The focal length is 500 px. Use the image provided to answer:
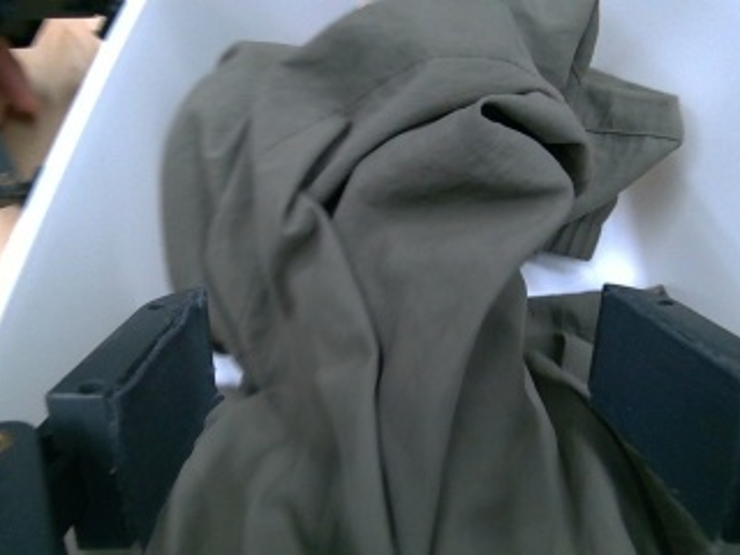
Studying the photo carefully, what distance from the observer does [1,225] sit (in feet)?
0.767

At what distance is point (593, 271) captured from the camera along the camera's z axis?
22.9 centimetres

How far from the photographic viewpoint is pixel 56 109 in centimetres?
25.7

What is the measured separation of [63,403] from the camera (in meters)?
0.060

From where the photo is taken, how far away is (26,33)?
0.222m

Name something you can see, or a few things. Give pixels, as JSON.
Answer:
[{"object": "olive cloth", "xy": [389, 220]}]
